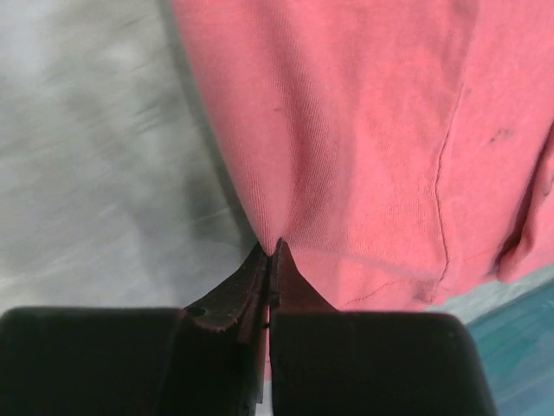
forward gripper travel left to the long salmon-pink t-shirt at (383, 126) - 4.0 centimeters
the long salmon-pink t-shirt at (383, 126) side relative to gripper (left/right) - right
